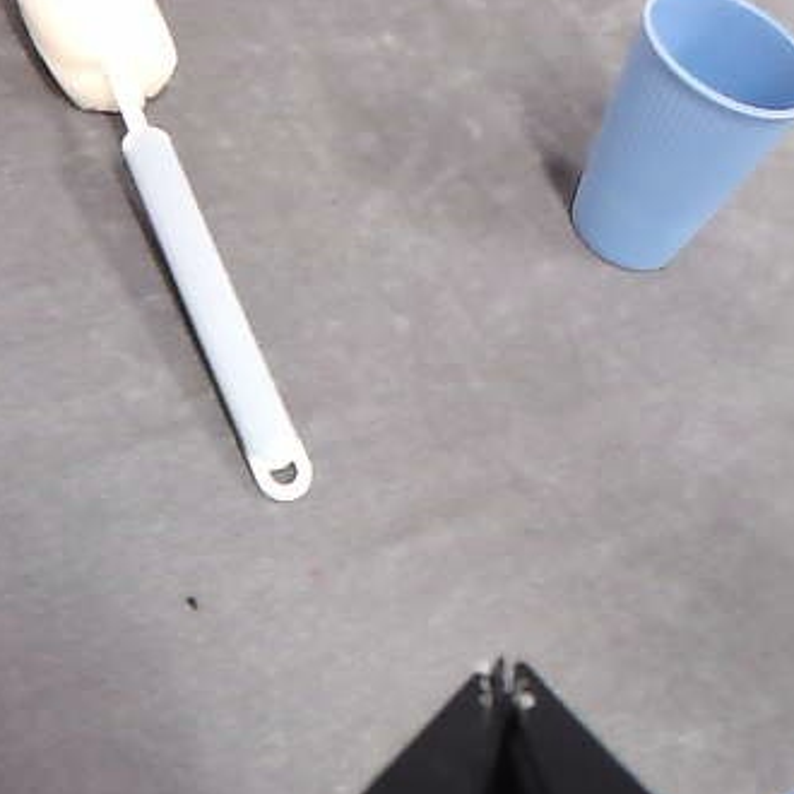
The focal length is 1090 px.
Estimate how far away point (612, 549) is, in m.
0.436
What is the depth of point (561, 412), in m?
0.467
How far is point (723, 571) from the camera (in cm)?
45.0
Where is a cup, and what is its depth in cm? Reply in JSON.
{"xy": [670, 107], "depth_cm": 45.4}
